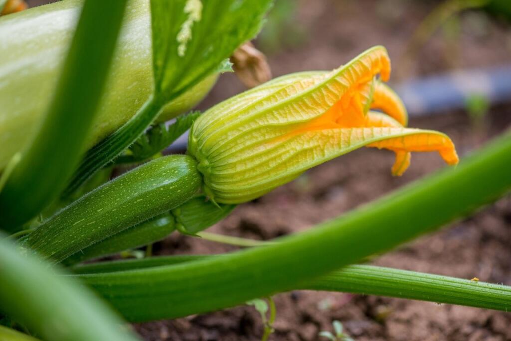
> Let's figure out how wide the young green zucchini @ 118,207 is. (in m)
Something like 0.023 m.
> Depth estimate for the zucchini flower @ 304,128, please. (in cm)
It's roughly 41.9 cm from the lens.
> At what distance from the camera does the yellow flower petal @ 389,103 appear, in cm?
Roughly 46.5 cm from the viewpoint.
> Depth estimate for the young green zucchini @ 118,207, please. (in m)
Approximately 0.407 m.
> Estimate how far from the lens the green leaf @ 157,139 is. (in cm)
44.0 cm.
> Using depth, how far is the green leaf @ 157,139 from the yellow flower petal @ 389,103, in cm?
12.4 cm
